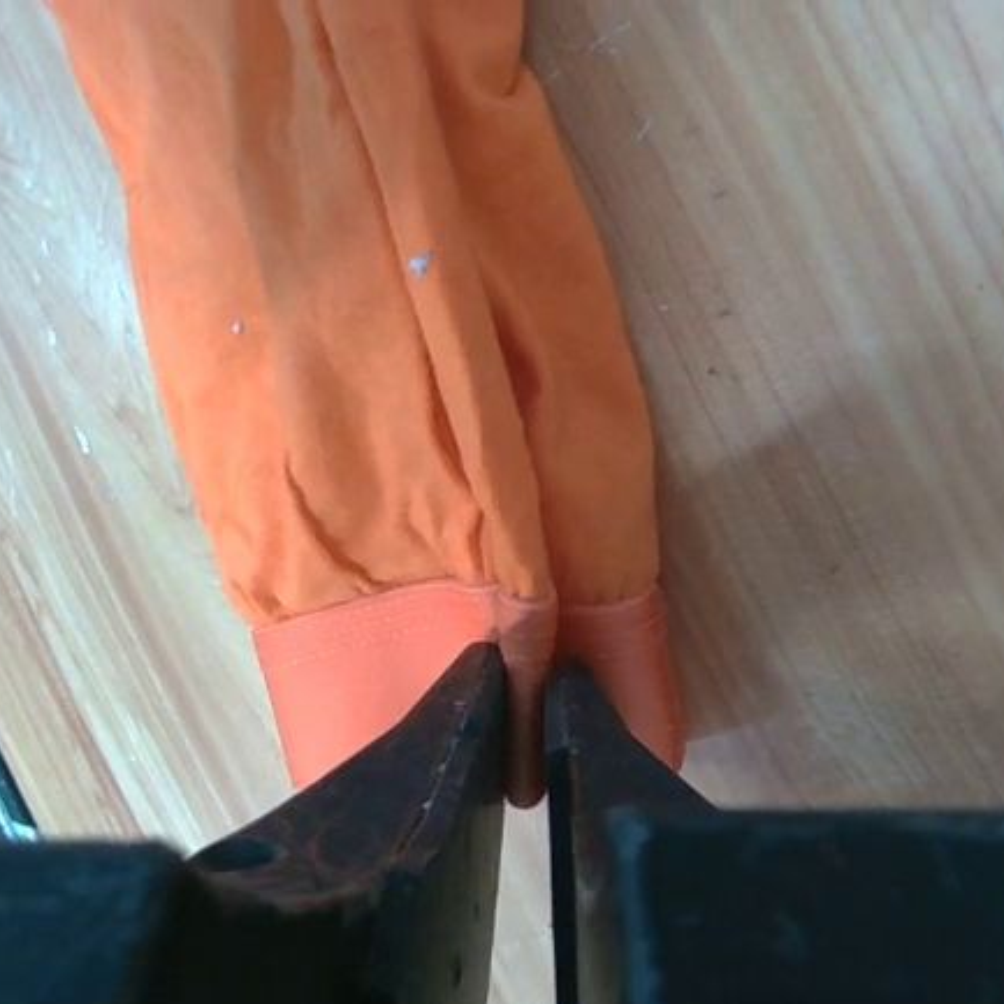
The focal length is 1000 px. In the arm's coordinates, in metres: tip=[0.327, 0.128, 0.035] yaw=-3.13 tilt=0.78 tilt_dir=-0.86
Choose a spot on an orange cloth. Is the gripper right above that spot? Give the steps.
Orange cloth: at (393, 365)
Spot straight below the gripper: (604, 622)
Error right in the picture ≈ -0.024 m
Error up in the picture ≈ 0.043 m
Picture right, in the arm's axes = (cos(yaw), sin(yaw)) = (cos(-3.13), sin(-3.13)) = (-1.000, -0.012)
Picture up, in the arm's axes = (-sin(yaw), cos(yaw)) = (0.012, -1.000)
Move = error right × picture right + error up × picture up = -0.024 × (-1.000, -0.012) + 0.043 × (0.012, -1.000) = (0.025, -0.043) m
New position = tip + move = (0.327, 0.128) + (0.025, -0.043) = (0.352, 0.085) m
Length of the move = √(0.025² + (-0.043)²) = 0.050 m
Lined up (within 0.02 m)? 0.050 ≥ 0.02, so no
